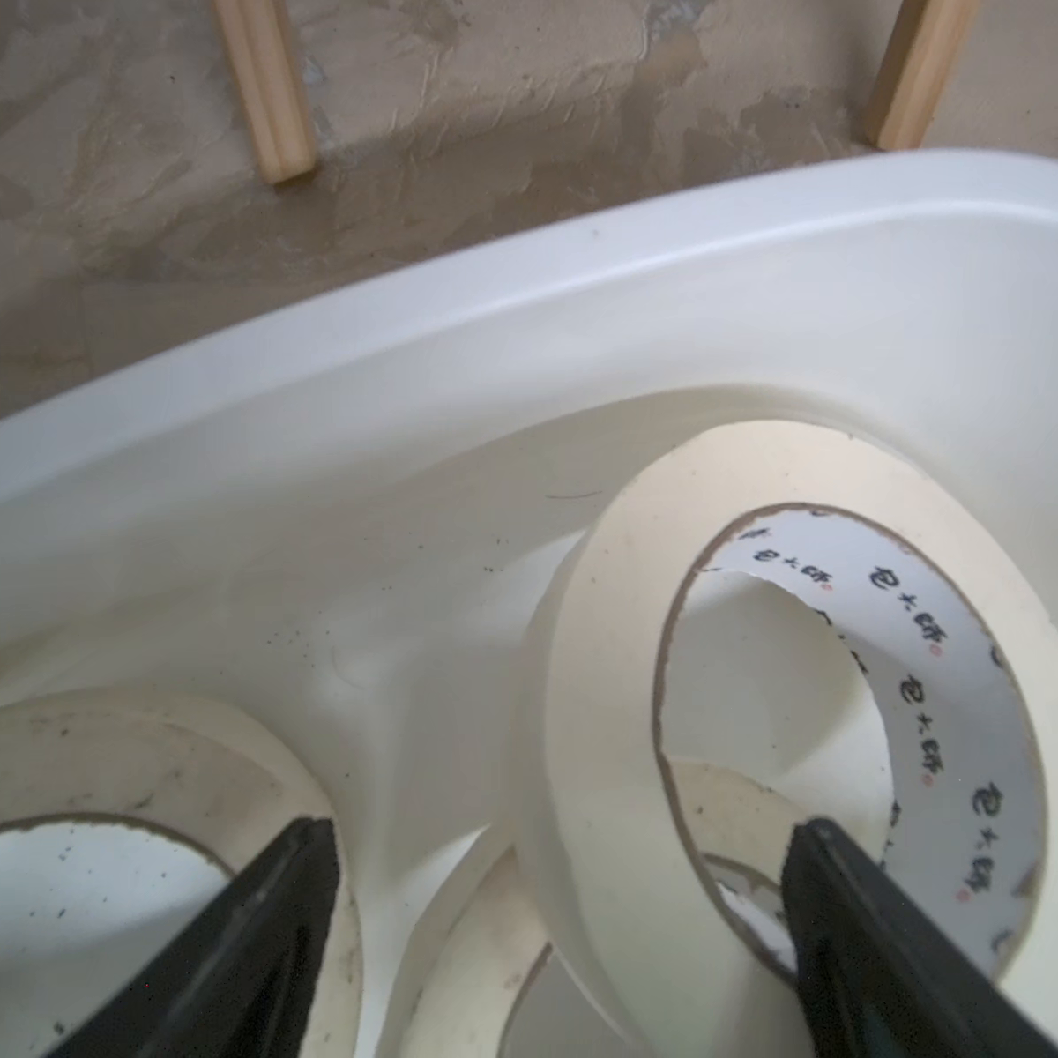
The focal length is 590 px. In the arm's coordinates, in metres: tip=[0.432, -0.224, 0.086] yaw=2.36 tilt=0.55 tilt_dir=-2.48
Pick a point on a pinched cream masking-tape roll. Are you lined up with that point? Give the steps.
Pinched cream masking-tape roll: pixel (778, 501)
Spot straight below the gripper: (551, 737)
Gap right in the image ≈ 0.041 m
Gap up in the image ≈ 0.054 m
Image right, in the arm's axes = (cos(yaw), sin(yaw)) = (cos(2.36), sin(2.36)) = (-0.710, 0.704)
Image up, in the arm's axes = (-sin(yaw), cos(yaw)) = (-0.704, -0.710)
Move = gap right × image right + gap up × image up = 0.041 × (-0.710, 0.704) + 0.054 × (-0.704, -0.710) = (-0.067, -0.009) m
New position = tip + move = (0.432, -0.224) + (-0.067, -0.009) = (0.365, -0.233) m
Length of the move = √((-0.067)² + (-0.009)²) = 0.068 m
Lined up (within 0.02 m)? 0.068 ≥ 0.02, so no
